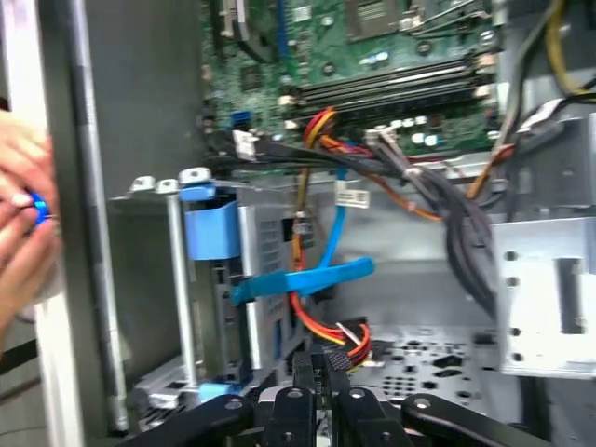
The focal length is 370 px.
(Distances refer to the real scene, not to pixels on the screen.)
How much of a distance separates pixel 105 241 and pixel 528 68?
30.2 cm

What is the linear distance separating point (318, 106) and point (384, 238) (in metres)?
0.124

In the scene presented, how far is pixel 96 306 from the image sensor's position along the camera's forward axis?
0.203 meters

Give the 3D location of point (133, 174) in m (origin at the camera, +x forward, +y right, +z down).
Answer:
(0.240, -0.106, -0.035)

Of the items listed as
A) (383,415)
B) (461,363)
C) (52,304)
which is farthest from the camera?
(52,304)

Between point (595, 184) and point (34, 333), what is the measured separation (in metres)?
1.080

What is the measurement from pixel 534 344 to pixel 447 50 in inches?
8.79

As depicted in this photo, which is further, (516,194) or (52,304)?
(52,304)

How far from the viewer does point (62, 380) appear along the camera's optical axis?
0.460 m

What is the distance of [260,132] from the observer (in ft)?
1.058

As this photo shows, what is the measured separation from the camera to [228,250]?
191 mm

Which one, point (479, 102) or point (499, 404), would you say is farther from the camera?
point (479, 102)

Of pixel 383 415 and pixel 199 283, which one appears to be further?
pixel 199 283

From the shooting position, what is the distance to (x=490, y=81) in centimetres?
25.3

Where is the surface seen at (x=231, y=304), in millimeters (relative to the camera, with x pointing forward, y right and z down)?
(197, -34, 41)

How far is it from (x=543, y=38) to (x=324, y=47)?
0.157 m

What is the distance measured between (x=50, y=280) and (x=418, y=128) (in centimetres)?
46.0

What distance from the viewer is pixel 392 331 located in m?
0.315

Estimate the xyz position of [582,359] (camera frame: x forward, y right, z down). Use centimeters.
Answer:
(13.6, 10.7, 4.9)

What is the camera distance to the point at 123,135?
233mm

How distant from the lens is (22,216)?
39.5cm

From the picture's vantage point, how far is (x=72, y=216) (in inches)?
7.87

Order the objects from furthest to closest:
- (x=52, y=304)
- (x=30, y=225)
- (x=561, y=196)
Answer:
(x=52, y=304) → (x=30, y=225) → (x=561, y=196)
